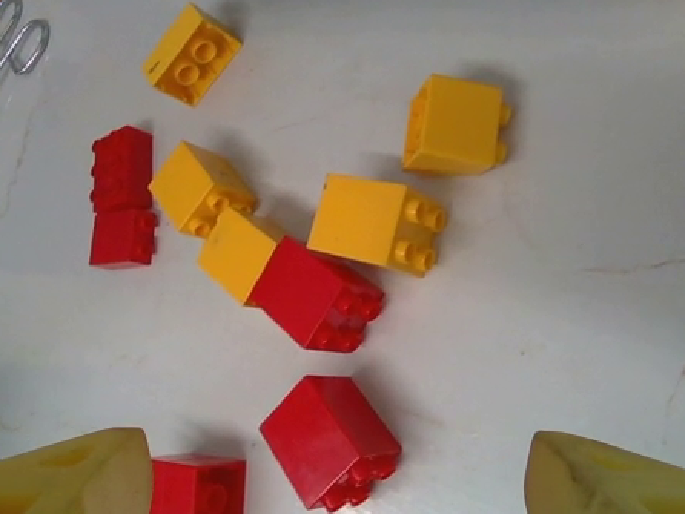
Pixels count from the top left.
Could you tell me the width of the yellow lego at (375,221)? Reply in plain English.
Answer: Just about 3.1cm.
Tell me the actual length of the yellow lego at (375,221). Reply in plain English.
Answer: Around 4.7cm long.
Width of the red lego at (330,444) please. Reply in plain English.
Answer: It's about 4.2cm across.
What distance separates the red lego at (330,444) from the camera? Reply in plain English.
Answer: Somewhere near 21.9cm.
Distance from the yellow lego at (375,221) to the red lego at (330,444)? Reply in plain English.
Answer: Roughly 8.3cm.
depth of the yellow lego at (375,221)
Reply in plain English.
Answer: Maybe 22.8cm.
